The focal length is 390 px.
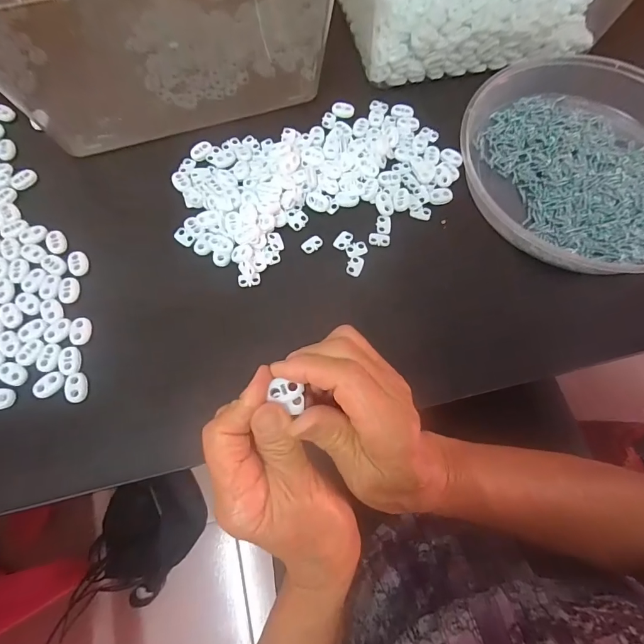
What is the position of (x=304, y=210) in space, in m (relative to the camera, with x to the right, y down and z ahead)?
(-0.016, -0.101, 0.357)

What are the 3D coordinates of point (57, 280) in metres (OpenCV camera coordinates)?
(-0.221, -0.034, 0.326)

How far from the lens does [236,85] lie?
395 mm

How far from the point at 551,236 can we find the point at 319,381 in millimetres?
271

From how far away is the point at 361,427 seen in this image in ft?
0.666

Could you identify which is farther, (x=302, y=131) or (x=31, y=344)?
(x=302, y=131)

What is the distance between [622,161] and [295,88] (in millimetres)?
326

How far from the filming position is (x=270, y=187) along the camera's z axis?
349 millimetres

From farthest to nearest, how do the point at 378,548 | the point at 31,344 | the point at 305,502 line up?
the point at 378,548 → the point at 31,344 → the point at 305,502

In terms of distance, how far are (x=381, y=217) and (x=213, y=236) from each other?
0.496 feet

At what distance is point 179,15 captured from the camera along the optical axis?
1.311ft

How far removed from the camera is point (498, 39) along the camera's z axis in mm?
392

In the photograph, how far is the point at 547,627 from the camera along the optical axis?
0.728ft

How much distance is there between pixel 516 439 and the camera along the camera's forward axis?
15.49 inches

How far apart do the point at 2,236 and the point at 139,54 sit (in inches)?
8.60

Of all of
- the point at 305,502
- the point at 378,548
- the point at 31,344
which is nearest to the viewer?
the point at 305,502

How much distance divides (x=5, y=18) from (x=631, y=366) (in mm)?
1491

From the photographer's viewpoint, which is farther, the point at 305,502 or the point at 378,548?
the point at 378,548

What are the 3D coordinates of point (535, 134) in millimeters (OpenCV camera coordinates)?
(212, -185, 387)

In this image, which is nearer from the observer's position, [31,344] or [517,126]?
[31,344]

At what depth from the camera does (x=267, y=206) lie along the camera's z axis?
342 millimetres

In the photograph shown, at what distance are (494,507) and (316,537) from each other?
0.119 m

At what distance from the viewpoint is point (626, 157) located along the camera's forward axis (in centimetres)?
37.9
